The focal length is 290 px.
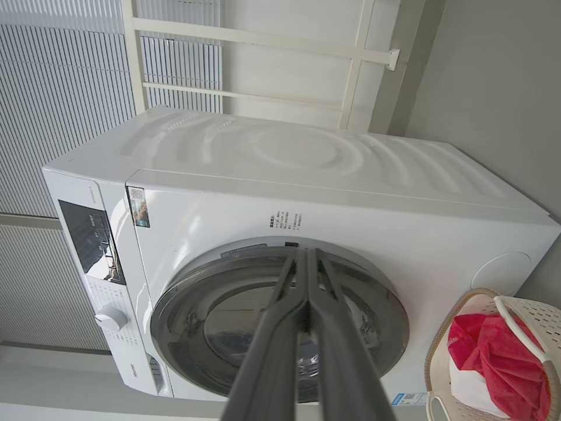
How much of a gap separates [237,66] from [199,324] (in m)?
1.107

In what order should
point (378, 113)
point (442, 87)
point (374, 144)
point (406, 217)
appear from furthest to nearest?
point (378, 113) > point (442, 87) > point (374, 144) > point (406, 217)

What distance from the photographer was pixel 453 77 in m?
0.830

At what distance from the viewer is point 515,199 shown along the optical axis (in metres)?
0.502

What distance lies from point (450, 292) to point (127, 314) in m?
0.594

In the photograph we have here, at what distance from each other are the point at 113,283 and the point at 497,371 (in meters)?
0.629

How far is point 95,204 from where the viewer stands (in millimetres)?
428

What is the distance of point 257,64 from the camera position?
4.082ft

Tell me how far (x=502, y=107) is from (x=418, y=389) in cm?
66.4

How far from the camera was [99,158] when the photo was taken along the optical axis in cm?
47.4

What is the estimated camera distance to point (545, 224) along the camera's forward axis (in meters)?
0.430

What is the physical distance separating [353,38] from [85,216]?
1184mm

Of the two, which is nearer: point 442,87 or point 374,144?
point 374,144

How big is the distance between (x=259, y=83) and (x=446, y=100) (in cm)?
76.7

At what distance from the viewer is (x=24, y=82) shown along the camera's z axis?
4.135 ft

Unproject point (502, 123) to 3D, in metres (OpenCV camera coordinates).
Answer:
(0.491, -0.195, 0.610)

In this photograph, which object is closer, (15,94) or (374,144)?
(374,144)

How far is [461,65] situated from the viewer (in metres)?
0.796

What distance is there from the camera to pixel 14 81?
4.131ft

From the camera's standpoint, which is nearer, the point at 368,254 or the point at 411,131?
the point at 368,254

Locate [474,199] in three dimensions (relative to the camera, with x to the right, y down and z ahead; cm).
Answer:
(33.9, -1.9, 47.9)

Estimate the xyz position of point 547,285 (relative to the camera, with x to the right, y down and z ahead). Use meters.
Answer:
(0.463, 0.127, 0.447)

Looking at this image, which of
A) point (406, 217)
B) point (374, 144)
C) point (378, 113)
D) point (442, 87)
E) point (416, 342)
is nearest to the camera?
point (406, 217)
